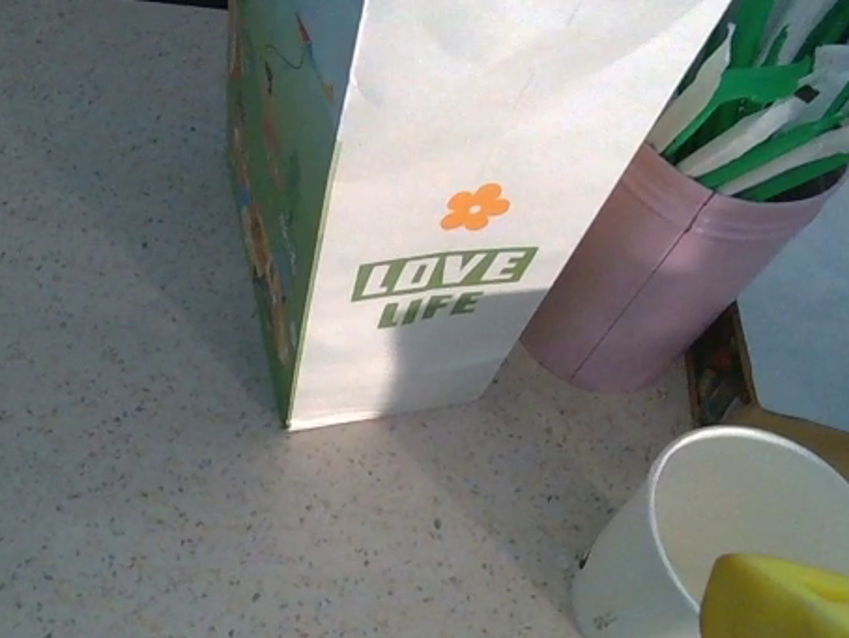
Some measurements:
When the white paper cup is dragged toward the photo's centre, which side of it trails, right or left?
right

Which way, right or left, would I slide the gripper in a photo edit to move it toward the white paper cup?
right

